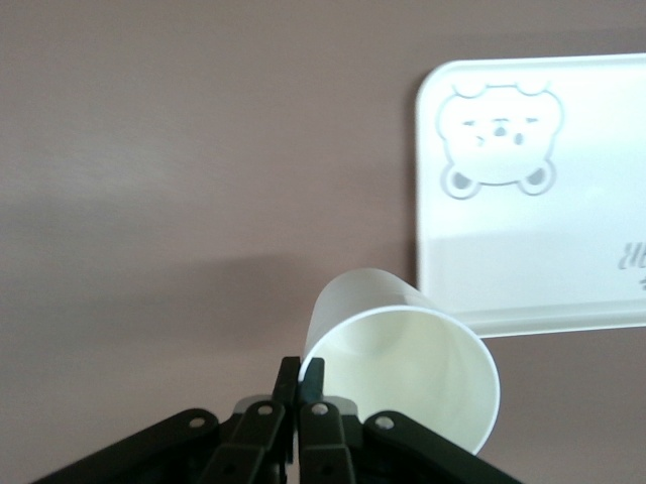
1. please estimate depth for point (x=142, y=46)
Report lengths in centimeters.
28.6 centimeters.
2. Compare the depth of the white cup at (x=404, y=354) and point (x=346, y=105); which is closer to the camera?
The white cup at (x=404, y=354).
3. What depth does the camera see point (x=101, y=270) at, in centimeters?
31.4 centimeters.
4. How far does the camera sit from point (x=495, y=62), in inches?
11.6 inches.
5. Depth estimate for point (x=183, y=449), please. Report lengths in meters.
0.103 meters.
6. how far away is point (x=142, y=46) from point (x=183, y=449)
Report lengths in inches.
11.4 inches.
